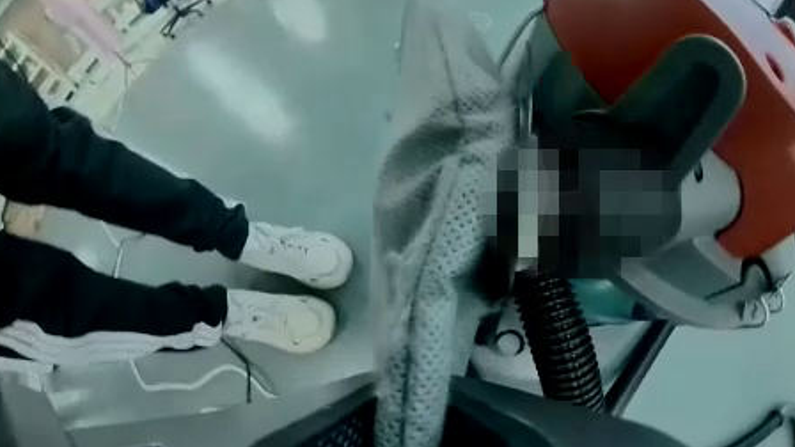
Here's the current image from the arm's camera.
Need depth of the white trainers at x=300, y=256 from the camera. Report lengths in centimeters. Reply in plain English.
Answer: Looking through the camera, the white trainers at x=300, y=256 is about 44.2 centimeters away.
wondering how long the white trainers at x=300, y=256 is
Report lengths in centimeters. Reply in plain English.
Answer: The physical length of the white trainers at x=300, y=256 comes to roughly 18.3 centimeters.
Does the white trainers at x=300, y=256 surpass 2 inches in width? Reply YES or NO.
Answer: YES.
